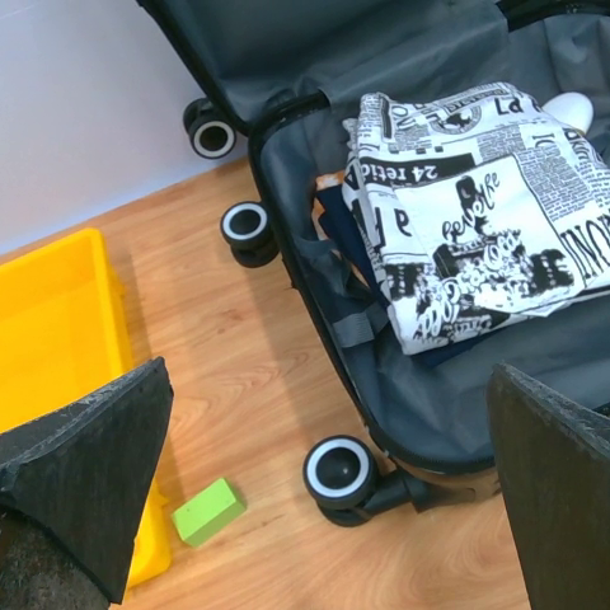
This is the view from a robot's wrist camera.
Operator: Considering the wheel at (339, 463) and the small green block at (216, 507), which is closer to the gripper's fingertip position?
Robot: wheel
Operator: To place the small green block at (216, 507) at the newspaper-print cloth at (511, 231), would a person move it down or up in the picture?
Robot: up
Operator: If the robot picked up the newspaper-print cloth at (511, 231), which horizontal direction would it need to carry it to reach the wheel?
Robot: left
